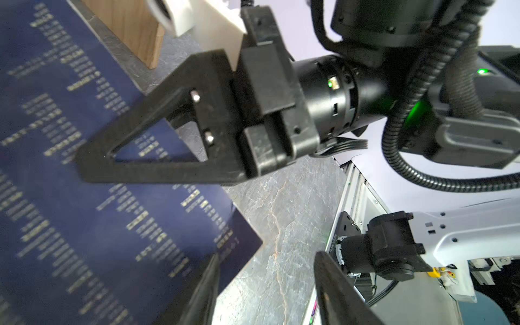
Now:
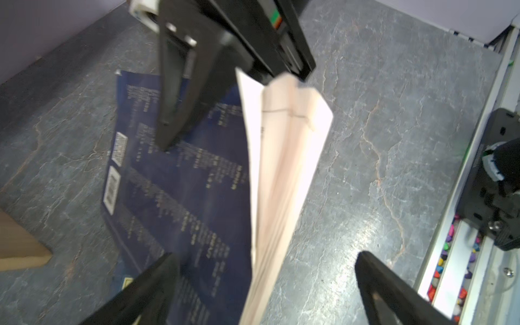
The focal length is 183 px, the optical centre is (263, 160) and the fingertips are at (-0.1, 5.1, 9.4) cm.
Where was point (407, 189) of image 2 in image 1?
[293, 265]
